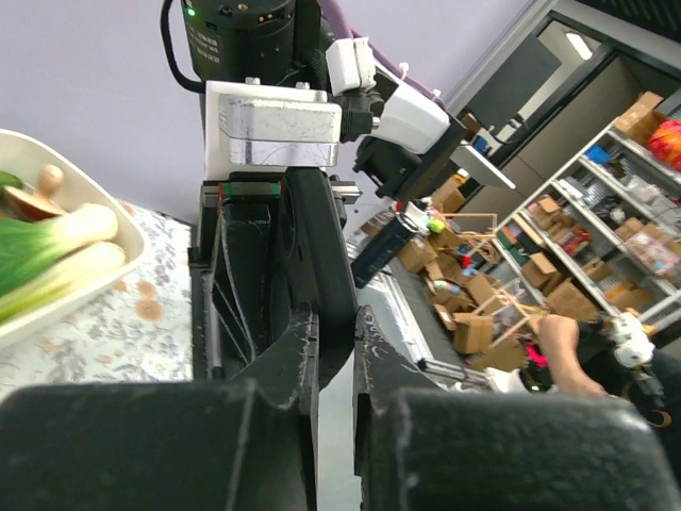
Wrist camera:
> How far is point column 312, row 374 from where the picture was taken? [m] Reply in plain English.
The estimated depth of point column 312, row 374 from the camera is 0.11 metres.
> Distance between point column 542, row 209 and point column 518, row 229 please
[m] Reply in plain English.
The distance from point column 542, row 209 to point column 518, row 229 is 0.30 metres.
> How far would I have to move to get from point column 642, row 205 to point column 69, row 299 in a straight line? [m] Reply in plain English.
The actual distance between point column 642, row 205 and point column 69, row 299 is close to 4.15 metres.
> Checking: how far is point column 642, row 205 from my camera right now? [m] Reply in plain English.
The camera is separated from point column 642, row 205 by 3.45 metres.
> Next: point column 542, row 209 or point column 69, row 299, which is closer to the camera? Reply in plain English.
Between point column 542, row 209 and point column 69, row 299, the one more in the foreground is point column 69, row 299.
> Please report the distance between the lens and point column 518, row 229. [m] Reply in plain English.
The range from the camera to point column 518, row 229 is 4.27 metres.
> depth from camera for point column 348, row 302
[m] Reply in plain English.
In camera coordinates, point column 348, row 302 has a depth of 0.14 metres.
